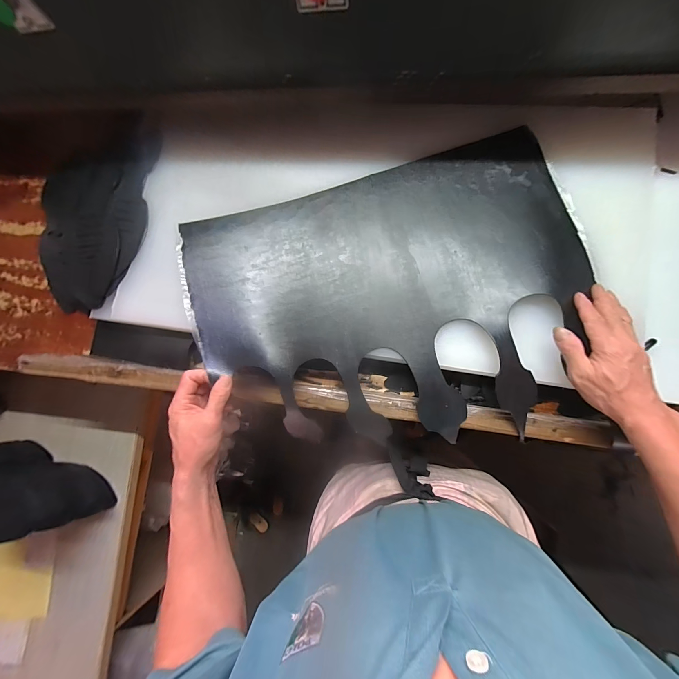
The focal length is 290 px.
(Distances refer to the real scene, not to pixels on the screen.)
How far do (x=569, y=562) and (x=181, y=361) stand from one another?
1.689m

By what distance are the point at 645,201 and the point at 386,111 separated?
1.318 ft

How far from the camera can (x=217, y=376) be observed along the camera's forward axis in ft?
1.252

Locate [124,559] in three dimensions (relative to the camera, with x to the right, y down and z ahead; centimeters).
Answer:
(-49.5, 50.6, 67.4)

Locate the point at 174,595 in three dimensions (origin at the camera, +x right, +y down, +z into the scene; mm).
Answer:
(-182, 282, 322)

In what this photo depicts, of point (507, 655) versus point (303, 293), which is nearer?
point (507, 655)

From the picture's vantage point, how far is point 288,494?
1324 mm

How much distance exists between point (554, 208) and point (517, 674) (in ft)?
1.672

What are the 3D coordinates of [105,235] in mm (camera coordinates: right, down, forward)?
(-396, -175, 495)

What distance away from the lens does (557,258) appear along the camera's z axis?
0.414 m

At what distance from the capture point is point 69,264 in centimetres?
50.7

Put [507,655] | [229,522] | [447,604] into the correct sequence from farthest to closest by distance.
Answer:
[229,522] → [447,604] → [507,655]

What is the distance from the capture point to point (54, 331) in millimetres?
548

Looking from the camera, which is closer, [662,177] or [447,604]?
[447,604]

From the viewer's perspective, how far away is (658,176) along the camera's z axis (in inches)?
16.98

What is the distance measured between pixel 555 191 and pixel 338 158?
0.339 meters

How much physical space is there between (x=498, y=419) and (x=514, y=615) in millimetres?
251

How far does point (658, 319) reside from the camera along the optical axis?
40.2 cm

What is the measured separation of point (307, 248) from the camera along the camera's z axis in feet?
1.519

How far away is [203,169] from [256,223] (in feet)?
0.532

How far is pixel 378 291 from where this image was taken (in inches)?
17.25

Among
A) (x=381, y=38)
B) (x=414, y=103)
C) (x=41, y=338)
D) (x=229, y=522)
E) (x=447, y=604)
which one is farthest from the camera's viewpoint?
(x=229, y=522)

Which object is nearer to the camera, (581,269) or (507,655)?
(507,655)
